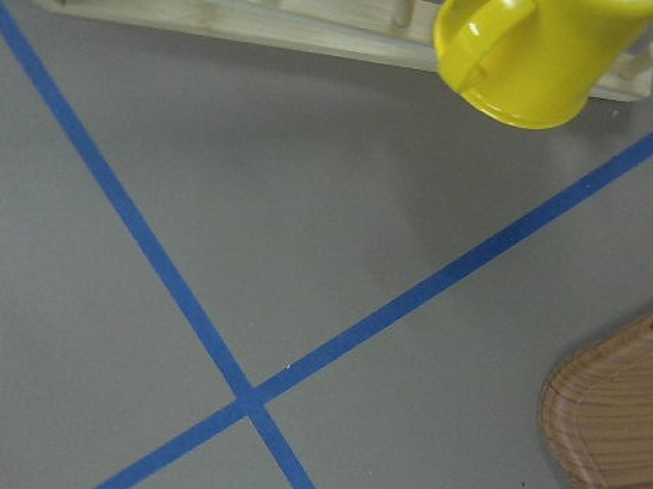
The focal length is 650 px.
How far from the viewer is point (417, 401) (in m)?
0.332

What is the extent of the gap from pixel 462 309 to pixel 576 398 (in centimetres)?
6.9

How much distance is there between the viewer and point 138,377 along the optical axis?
344 millimetres

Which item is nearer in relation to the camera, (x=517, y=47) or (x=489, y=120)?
(x=517, y=47)

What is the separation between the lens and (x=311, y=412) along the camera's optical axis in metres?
0.336

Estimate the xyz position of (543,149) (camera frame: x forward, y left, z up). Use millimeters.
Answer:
(329, -111, 49)

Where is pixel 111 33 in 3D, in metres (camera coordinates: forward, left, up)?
(0.342, 0.111, 0.110)

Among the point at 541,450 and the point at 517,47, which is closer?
the point at 517,47

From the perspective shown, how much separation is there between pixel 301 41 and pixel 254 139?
0.055 m

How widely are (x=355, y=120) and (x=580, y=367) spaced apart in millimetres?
167

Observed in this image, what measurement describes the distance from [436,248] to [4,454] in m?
0.248

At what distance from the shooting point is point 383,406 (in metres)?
0.333

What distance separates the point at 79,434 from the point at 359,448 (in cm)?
14.5

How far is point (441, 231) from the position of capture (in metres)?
0.333

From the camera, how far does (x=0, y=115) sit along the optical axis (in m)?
0.346

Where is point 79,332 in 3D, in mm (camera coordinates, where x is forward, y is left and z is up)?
(345, 127, -45)

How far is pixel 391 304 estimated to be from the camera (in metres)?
0.334

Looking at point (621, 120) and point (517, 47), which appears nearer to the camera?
point (517, 47)

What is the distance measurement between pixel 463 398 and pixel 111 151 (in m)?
0.220

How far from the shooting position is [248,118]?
0.337 metres

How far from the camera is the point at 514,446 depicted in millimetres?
328
